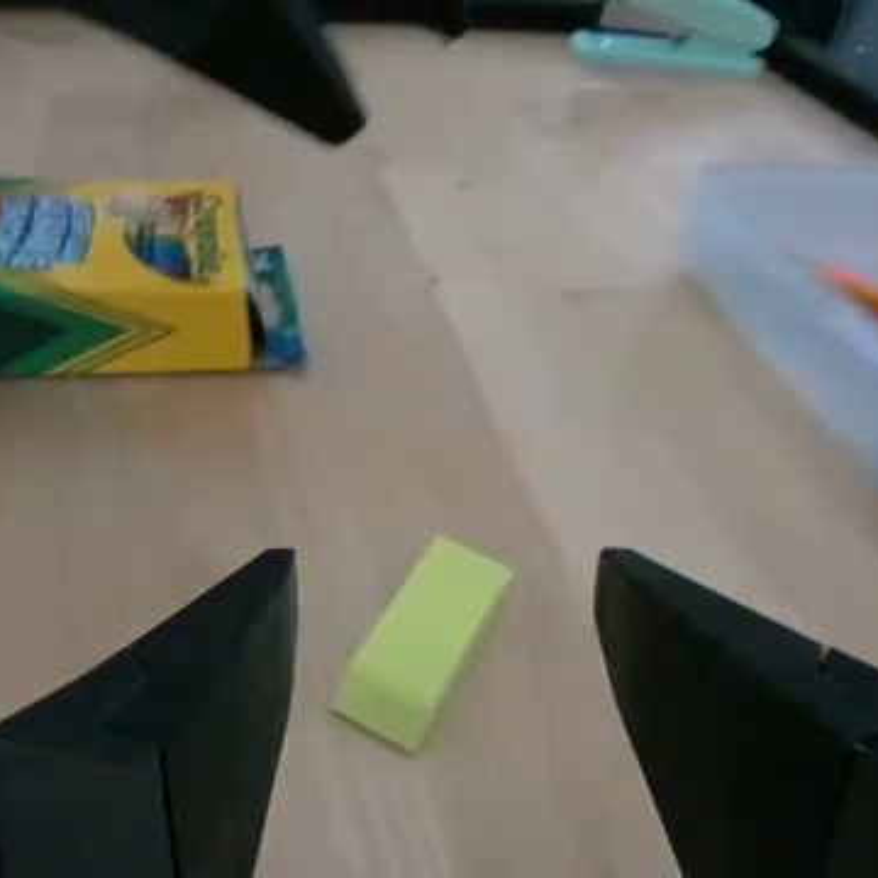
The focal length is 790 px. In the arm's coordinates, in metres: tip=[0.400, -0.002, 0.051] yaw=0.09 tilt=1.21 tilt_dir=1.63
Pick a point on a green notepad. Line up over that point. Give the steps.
Green notepad: at (406, 667)
Where the gripper would land: (399, 778)
Gap right in the picture ≈ 0.002 m
Gap up in the picture ≈ 0.021 m
Picture right, in the arm's axes = (cos(yaw), sin(yaw)) = (cos(0.09), sin(0.09)) = (0.996, 0.090)
Picture up, in the arm's axes = (-sin(yaw), cos(yaw)) = (-0.090, 0.996)
Move = gap right × picture right + gap up × picture up = 0.002 × (0.996, 0.090) + 0.021 × (-0.090, 0.996) = (0.000, 0.021) m
Goal = tip + move = (0.400, -0.002) + (0.000, 0.021) = (0.400, 0.019) m
Distance to move = √(0.000² + 0.021²) = 0.021 m
Lined up before the move (within 0.02 m)? 0.021 ≥ 0.02, so no
